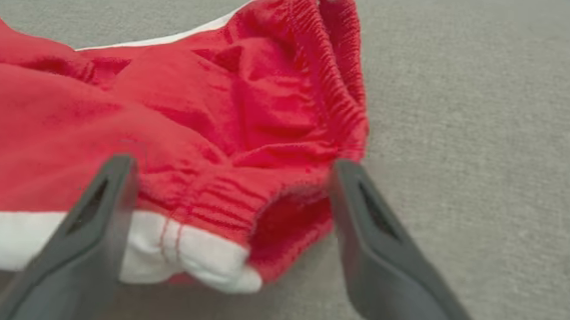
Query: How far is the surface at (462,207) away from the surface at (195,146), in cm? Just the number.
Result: 10.8
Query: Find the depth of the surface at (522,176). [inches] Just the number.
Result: 8.3
